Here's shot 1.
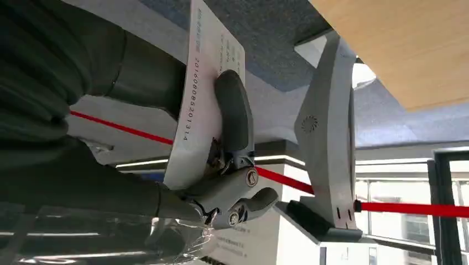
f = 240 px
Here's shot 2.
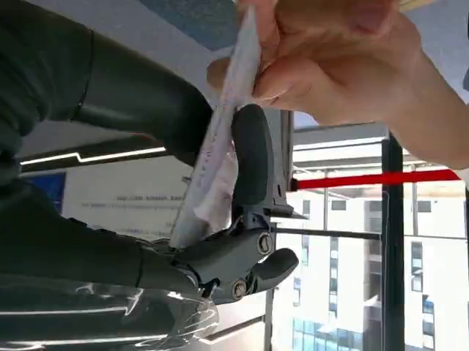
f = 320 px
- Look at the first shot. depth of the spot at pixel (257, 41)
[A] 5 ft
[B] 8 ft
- A
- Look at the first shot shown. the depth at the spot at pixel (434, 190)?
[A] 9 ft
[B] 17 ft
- A
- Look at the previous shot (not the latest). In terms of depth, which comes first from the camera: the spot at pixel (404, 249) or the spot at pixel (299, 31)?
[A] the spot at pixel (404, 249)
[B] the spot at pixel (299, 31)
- B
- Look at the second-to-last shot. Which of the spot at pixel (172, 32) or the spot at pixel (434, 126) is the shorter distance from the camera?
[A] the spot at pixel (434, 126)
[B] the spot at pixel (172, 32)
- B
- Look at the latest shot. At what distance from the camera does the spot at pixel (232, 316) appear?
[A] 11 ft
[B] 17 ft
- A
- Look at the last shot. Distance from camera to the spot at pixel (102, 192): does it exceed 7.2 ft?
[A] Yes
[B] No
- A
